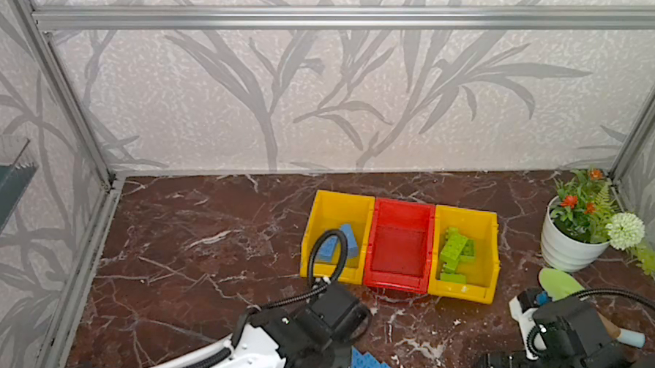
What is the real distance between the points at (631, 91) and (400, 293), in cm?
64.0
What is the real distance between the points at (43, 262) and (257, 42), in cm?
58.8
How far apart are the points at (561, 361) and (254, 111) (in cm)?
79.1
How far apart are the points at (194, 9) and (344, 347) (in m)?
0.65
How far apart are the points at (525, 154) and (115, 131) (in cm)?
92.3
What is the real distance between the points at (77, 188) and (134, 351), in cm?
42.6
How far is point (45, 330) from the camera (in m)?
1.03
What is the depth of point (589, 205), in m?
0.97
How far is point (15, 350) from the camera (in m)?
0.94
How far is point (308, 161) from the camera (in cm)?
125.1
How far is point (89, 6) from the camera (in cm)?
95.5
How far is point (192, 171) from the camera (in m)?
1.26
